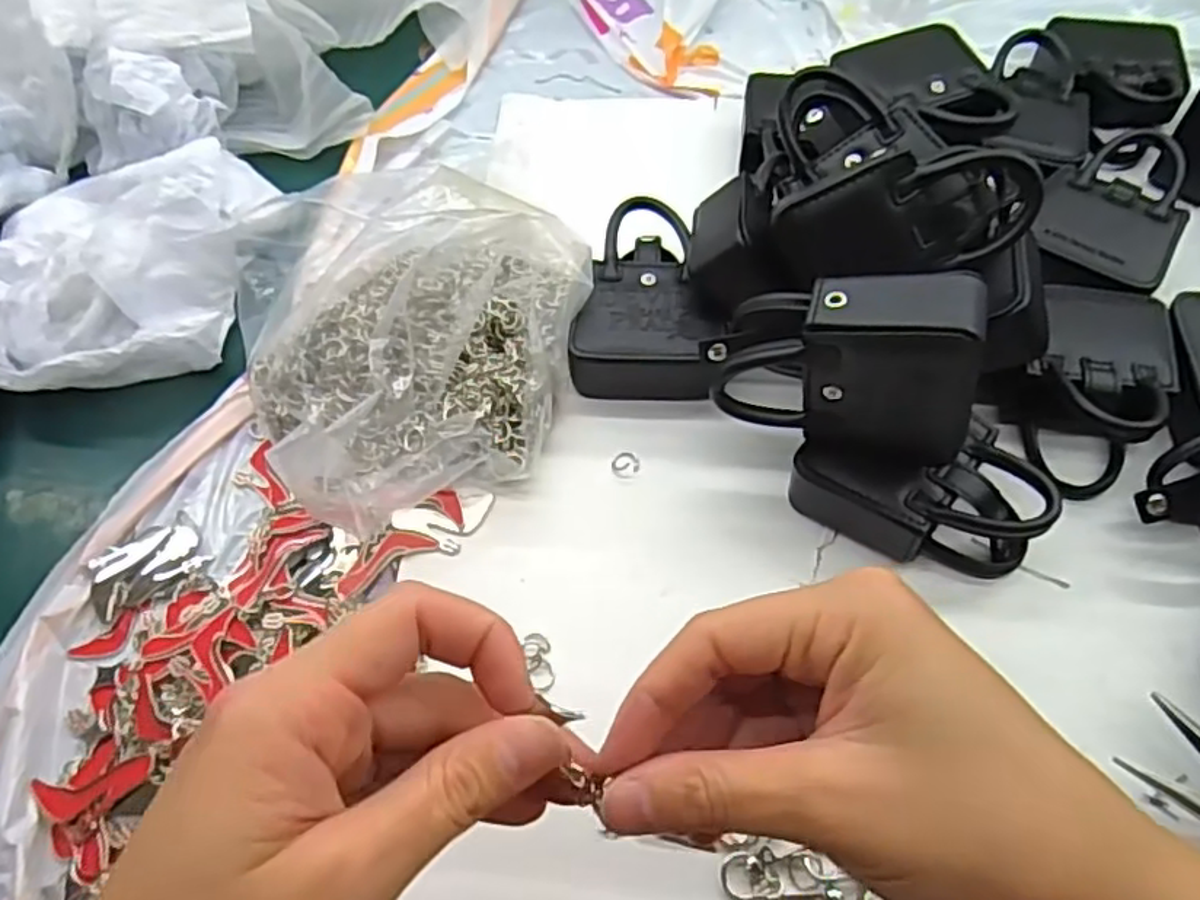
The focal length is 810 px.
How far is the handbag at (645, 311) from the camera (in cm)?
40.9
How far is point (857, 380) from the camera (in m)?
0.298
